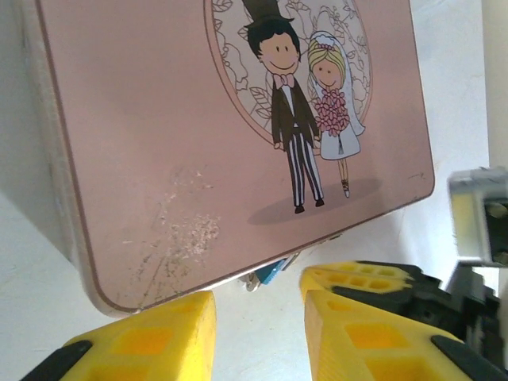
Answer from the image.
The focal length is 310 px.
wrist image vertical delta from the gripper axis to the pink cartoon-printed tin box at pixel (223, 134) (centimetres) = up by 4
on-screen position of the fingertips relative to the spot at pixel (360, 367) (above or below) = above
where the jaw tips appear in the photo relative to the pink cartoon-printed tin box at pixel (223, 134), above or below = below
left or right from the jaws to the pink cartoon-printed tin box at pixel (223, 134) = left
